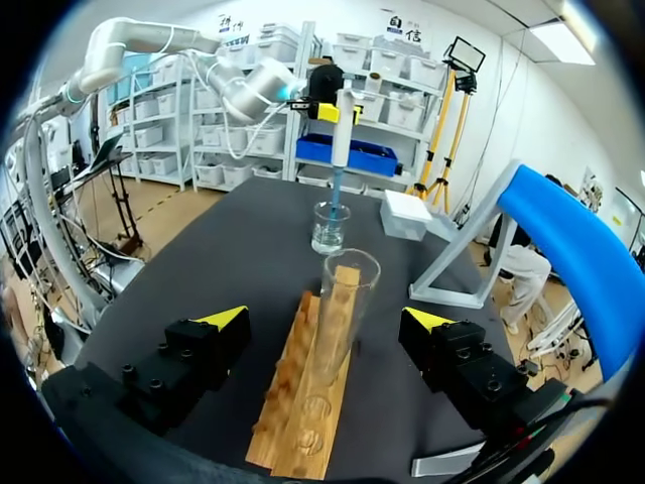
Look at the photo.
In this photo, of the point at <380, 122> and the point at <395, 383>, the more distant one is the point at <380, 122>.
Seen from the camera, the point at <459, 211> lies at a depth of 2.2 m.
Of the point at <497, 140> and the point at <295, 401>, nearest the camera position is the point at <295, 401>.
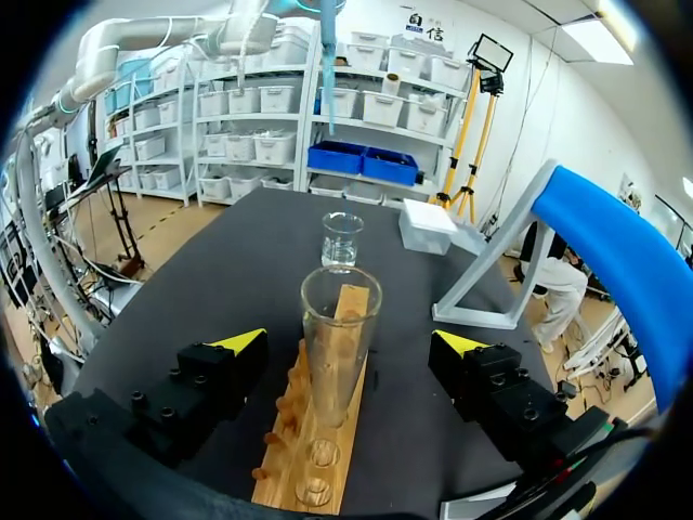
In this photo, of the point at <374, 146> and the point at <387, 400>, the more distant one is the point at <374, 146>.
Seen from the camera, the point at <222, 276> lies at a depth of 0.3 m.
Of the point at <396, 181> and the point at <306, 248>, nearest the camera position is the point at <306, 248>.
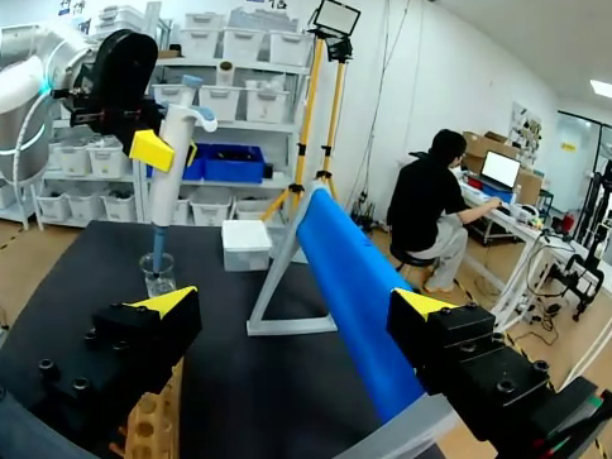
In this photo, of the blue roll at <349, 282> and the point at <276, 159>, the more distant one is the point at <276, 159>.
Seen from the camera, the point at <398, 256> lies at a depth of 1.6 m.
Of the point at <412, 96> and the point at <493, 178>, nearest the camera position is the point at <493, 178>.
